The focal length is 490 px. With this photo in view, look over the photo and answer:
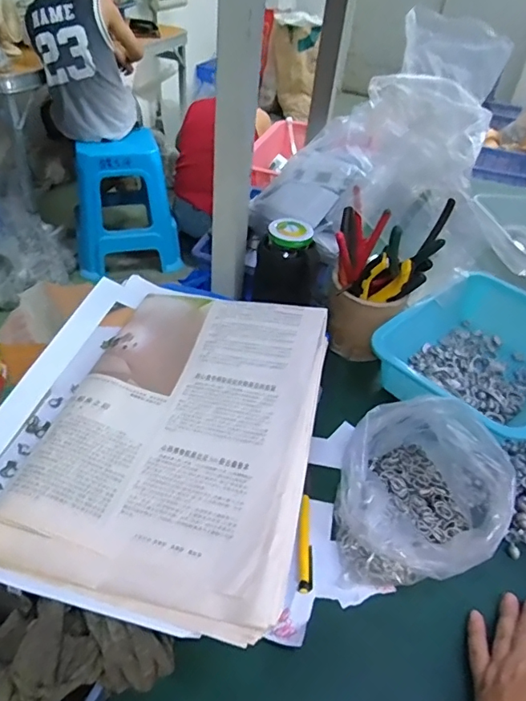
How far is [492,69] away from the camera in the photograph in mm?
901

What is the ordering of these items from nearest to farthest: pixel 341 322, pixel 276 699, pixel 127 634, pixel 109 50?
pixel 127 634, pixel 276 699, pixel 341 322, pixel 109 50

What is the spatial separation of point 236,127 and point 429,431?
13.24 inches

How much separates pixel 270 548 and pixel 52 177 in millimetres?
2376

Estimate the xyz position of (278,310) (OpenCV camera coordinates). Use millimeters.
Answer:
(15, -38, 467)

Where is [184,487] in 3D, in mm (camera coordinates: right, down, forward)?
(-58, 101, 359)

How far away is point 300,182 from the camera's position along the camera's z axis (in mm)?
647

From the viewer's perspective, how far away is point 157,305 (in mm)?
488

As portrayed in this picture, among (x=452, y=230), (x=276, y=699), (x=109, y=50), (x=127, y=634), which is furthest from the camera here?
(x=109, y=50)

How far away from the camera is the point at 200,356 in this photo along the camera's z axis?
1.456ft

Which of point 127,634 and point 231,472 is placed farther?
point 231,472

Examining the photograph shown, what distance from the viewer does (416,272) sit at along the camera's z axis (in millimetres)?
551

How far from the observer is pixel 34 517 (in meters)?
0.326

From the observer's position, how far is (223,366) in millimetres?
435

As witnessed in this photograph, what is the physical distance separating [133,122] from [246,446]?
1.666 meters

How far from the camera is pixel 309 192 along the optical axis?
639 millimetres

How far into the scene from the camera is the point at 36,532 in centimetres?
32.1

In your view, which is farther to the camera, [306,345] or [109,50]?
[109,50]

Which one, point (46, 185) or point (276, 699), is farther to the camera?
point (46, 185)

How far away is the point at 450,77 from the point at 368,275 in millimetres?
578

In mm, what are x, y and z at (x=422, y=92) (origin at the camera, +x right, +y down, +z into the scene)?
(290, -467, 880)

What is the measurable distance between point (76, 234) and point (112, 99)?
19.51 inches

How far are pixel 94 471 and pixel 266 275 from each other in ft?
0.899
